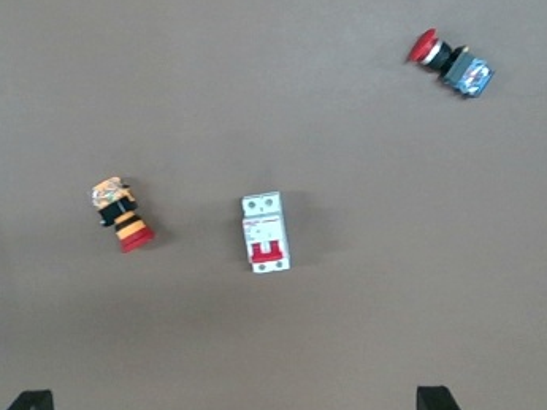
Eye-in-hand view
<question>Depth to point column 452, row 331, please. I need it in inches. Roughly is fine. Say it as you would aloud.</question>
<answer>Twenty-six inches.</answer>
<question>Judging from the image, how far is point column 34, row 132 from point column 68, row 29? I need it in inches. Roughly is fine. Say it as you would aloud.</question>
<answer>Five inches.</answer>
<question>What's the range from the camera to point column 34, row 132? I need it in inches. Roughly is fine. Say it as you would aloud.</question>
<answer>Twenty-six inches.</answer>
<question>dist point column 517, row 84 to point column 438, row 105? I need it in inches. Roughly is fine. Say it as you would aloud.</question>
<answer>Three inches.</answer>
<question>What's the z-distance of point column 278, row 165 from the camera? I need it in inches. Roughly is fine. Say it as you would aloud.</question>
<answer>Twenty-six inches.</answer>
